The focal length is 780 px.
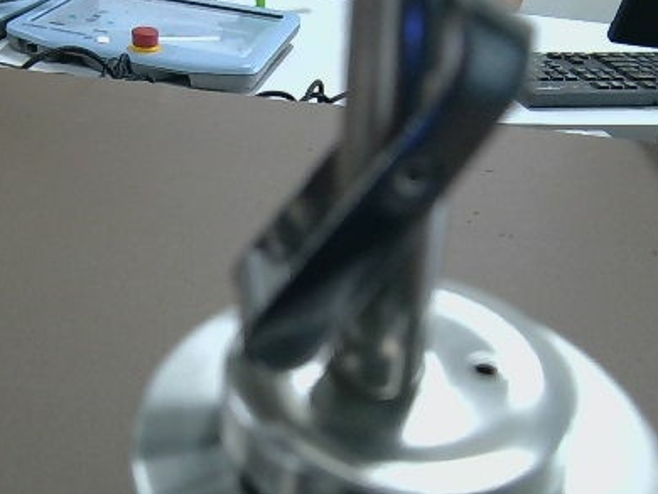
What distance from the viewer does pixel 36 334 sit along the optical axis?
329mm

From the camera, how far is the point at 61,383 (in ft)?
1.009

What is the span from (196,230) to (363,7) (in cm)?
30.7

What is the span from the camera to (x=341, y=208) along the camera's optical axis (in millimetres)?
126

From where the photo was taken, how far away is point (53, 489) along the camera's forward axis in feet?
0.867

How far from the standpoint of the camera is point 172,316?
1.159 ft

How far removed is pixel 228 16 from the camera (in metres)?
0.962

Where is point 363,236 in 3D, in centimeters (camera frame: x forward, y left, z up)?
(12.7, -0.6, 0.2)

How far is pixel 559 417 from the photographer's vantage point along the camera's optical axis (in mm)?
146

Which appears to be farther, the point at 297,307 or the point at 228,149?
the point at 228,149

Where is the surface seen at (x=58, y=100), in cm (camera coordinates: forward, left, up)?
(52.9, 18.7, 10.2)

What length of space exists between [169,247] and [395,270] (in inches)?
11.11

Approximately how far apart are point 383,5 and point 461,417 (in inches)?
2.91

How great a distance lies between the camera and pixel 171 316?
1.159ft

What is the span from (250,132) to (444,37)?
1.373 ft

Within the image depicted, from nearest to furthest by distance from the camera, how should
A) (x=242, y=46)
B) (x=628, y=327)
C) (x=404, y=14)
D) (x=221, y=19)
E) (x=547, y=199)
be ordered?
1. (x=404, y=14)
2. (x=628, y=327)
3. (x=547, y=199)
4. (x=242, y=46)
5. (x=221, y=19)

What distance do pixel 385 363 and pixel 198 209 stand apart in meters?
0.306

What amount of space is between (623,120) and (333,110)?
45.7 cm

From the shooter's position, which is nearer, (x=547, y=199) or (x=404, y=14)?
(x=404, y=14)

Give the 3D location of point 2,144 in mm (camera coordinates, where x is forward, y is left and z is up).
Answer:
(469, 201, 64)

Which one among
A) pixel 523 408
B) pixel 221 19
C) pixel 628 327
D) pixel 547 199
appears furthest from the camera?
pixel 221 19

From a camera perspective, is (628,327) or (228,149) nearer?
(628,327)

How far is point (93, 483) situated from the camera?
270 mm
